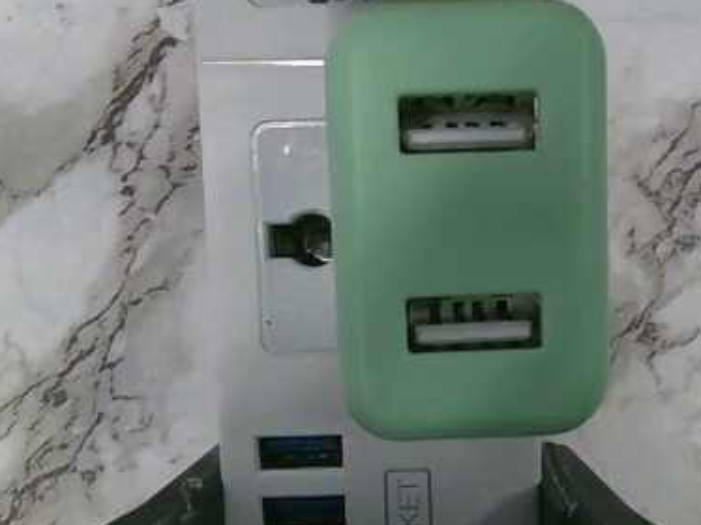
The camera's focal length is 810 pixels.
**Compared with panning right, does panning the camera left carry less or more chance of the green USB adapter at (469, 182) blocking the middle of the view?
A: less
B: more**
A: less

**Splitting the image down the middle, would the right piece hold less or more of the green USB adapter than the left piece?
A: less
B: more**
B: more

